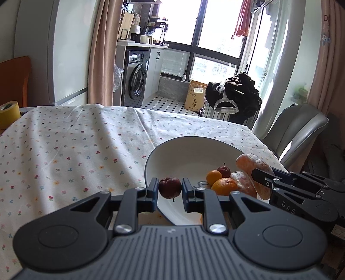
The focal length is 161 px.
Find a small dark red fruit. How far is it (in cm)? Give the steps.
Location: (169, 187)
Opposite edges: (168, 199), (171, 177)
Size in the image = sqrt((171 - 168)**2 + (199 - 177)**2) = 22 px
Physical size ~ 2.0 cm
Depth = focal length * physical size / size in the image = 161 * 2.0 / 22 = 14.6 cm
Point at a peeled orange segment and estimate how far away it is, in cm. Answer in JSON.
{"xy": [244, 185], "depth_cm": 21.6}
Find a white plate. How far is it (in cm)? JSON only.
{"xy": [185, 150], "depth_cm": 28.3}
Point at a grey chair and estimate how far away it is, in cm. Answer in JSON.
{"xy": [298, 131], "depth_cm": 82.5}
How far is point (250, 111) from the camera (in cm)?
104.2
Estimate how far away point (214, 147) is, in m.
0.299
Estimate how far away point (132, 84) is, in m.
1.642
